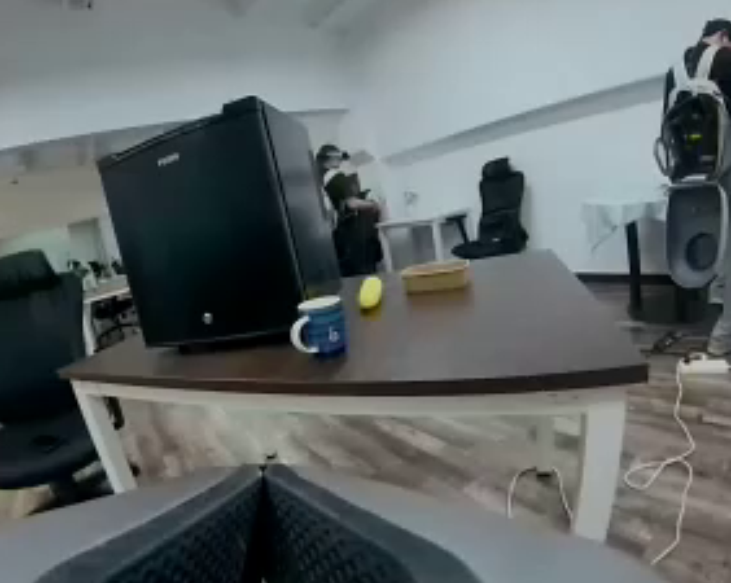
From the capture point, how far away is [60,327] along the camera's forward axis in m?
1.332

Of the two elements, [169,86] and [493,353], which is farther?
[169,86]

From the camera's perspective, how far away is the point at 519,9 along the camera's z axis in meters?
2.919

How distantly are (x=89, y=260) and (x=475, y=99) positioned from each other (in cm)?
418.5

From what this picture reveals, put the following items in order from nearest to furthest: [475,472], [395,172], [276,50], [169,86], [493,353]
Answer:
[493,353]
[475,472]
[169,86]
[276,50]
[395,172]

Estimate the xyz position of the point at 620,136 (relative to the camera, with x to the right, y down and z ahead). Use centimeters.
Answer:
(205.4, -115.7, 282.7)

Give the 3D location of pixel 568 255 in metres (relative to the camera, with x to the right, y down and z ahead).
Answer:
(1.832, -0.300, 3.473)

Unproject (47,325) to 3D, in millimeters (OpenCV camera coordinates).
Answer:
(-1307, 167, 1293)

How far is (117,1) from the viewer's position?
261.5 cm

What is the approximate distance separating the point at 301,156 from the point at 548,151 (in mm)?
3103

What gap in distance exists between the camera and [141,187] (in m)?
0.731

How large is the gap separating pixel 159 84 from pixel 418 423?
353.6 centimetres

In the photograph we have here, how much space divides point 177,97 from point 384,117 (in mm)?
2371

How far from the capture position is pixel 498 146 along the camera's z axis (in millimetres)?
3628

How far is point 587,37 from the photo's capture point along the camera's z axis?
2663 mm

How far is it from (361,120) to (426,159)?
3.488 ft

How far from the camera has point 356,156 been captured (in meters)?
4.964

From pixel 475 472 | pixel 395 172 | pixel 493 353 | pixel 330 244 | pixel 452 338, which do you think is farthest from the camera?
pixel 395 172

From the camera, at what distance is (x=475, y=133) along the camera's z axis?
3.749 meters

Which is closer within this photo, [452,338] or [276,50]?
[452,338]

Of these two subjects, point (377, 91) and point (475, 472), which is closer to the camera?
point (475, 472)

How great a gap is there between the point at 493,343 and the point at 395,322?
24.0 cm

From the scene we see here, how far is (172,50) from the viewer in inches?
120.49
